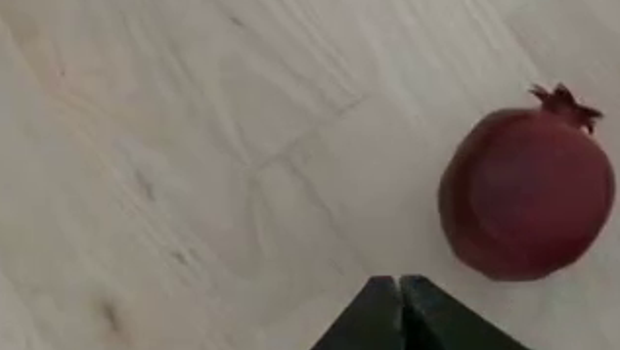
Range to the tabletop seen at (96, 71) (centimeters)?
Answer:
22.0 centimeters
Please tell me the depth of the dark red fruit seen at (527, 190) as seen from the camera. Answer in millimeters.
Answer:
151 millimeters
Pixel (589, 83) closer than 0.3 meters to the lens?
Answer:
yes
